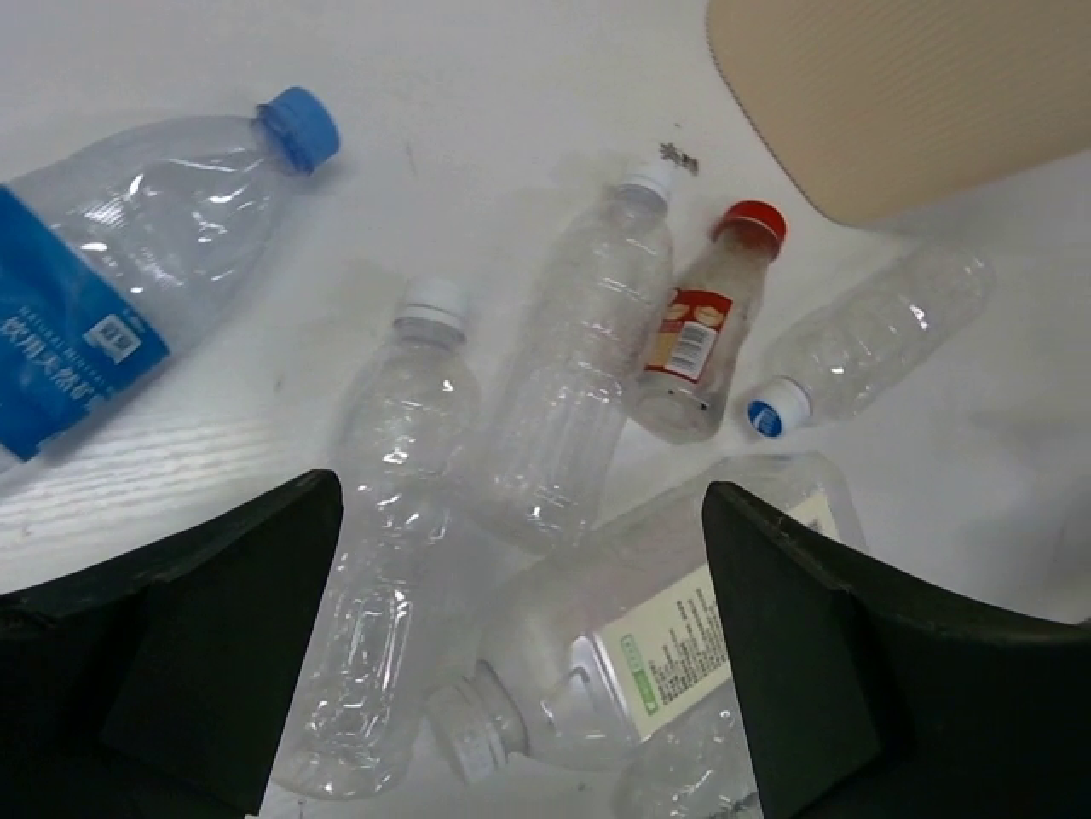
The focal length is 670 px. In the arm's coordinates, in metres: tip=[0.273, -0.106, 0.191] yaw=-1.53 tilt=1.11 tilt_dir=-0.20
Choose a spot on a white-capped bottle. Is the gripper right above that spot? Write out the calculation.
White-capped bottle: at (384, 529)
Where the gripper would land: (362, 510)
Gap right in the picture ≈ 0.011 m
Gap up in the picture ≈ -0.008 m
Picture right, in the arm's axes = (cos(yaw), sin(yaw)) = (cos(-1.53), sin(-1.53)) = (0.041, -0.999)
Picture up, in the arm's axes = (-sin(yaw), cos(yaw)) = (0.999, 0.041)
Move = gap right × picture right + gap up × picture up = 0.011 × (0.041, -0.999) + (-0.008) × (0.999, 0.041) = (-0.008, -0.011) m
New position = tip + move = (0.273, -0.106) + (-0.008, -0.011) = (0.265, -0.117) m
Length of the move = √((-0.008)² + (-0.011)²) = 0.014 m
Lined up (within 0.02 m)? 0.014 < 0.02, so yes
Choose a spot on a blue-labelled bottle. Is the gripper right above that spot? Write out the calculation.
Blue-labelled bottle: at (120, 273)
Where the gripper would land: (362, 510)
Gap right in the picture ≈ -0.102 m
Gap up in the picture ≈ 0.085 m
Picture right, in the arm's axes = (cos(yaw), sin(yaw)) = (cos(-1.53), sin(-1.53)) = (0.041, -0.999)
Picture up, in the arm's axes = (-sin(yaw), cos(yaw)) = (0.999, 0.041)
Move = gap right × picture right + gap up × picture up = -0.102 × (0.041, -0.999) + 0.085 × (0.999, 0.041) = (0.081, 0.105) m
New position = tip + move = (0.273, -0.106) + (0.081, 0.105) = (0.354, -0.001) m
Length of the move = √(0.081² + 0.105²) = 0.133 m
Lined up (within 0.02 m)? 0.133 ≥ 0.02, so no
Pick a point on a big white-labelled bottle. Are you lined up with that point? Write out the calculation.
Big white-labelled bottle: at (665, 632)
Where the gripper would land: (362, 510)
Gap right in the picture ≈ 0.113 m
Gap up in the picture ≈ -0.050 m
Picture right, in the arm's axes = (cos(yaw), sin(yaw)) = (cos(-1.53), sin(-1.53)) = (0.041, -0.999)
Picture up, in the arm's axes = (-sin(yaw), cos(yaw)) = (0.999, 0.041)
Move = gap right × picture right + gap up × picture up = 0.113 × (0.041, -0.999) + (-0.050) × (0.999, 0.041) = (-0.045, -0.115) m
New position = tip + move = (0.273, -0.106) + (-0.045, -0.115) = (0.228, -0.221) m
Length of the move = √((-0.045)² + (-0.115)²) = 0.123 m
Lined up (within 0.02 m)? 0.123 ≥ 0.02, so no
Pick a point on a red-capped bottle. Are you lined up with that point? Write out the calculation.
Red-capped bottle: at (699, 333)
Where the gripper would land: (362, 510)
Gap right in the picture ≈ 0.156 m
Gap up in the picture ≈ 0.093 m
Picture right, in the arm's axes = (cos(yaw), sin(yaw)) = (cos(-1.53), sin(-1.53)) = (0.041, -0.999)
Picture up, in the arm's axes = (-sin(yaw), cos(yaw)) = (0.999, 0.041)
Move = gap right × picture right + gap up × picture up = 0.156 × (0.041, -0.999) + 0.093 × (0.999, 0.041) = (0.099, -0.152) m
New position = tip + move = (0.273, -0.106) + (0.099, -0.152) = (0.372, -0.258) m
Length of the move = √(0.099² + (-0.152)²) = 0.181 m
Lined up (within 0.02 m)? 0.181 ≥ 0.02, so no
